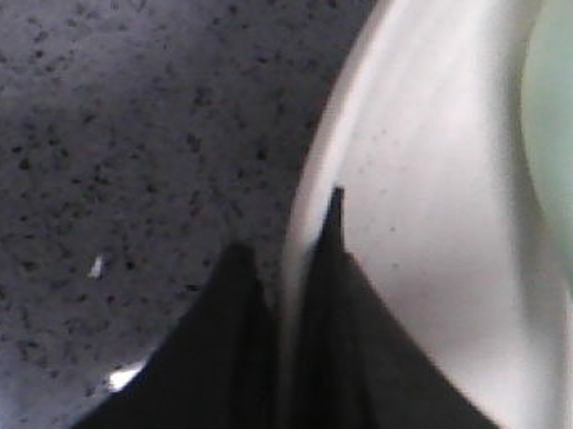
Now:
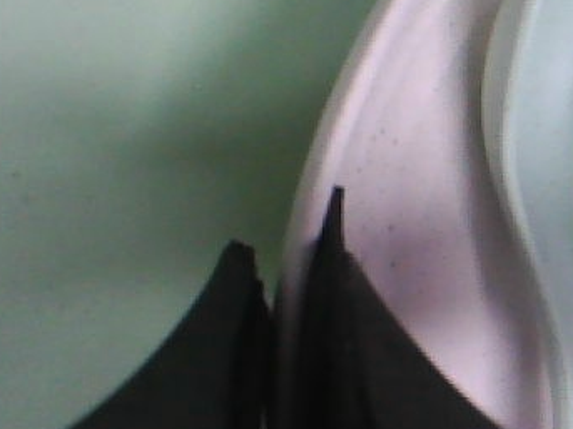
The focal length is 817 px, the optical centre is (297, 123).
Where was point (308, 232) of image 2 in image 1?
moved
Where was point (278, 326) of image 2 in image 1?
on the gripper
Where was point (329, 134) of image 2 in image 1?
moved
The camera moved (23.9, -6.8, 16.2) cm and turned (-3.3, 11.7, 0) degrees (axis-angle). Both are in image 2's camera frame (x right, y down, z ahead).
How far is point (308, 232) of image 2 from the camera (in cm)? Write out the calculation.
In image 1: it moved, so can't triangulate
Estimated depth ≈ 11.8 cm
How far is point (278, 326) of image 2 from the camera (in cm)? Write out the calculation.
In image 1: it moves with the camera, so can't triangulate
Estimated depth ≈ 11.5 cm
